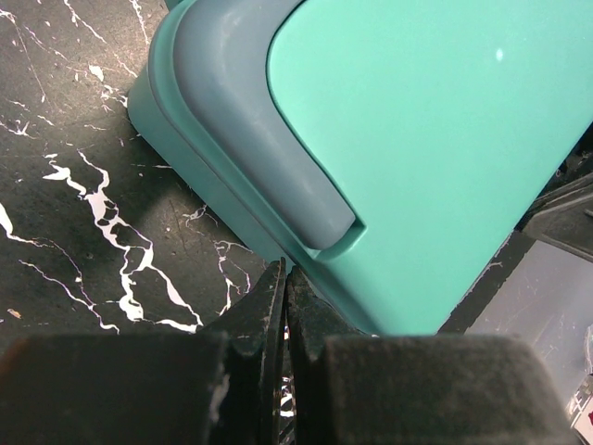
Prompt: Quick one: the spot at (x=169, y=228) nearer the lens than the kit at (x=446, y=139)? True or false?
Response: false

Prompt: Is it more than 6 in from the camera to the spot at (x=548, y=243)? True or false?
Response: true

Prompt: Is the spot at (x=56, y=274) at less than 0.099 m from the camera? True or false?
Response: false

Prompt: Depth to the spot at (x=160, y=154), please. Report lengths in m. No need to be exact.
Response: 0.22 m

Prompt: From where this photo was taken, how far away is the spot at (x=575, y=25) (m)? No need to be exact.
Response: 0.15 m

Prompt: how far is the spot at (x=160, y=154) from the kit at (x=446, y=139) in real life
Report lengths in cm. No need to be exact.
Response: 17 cm

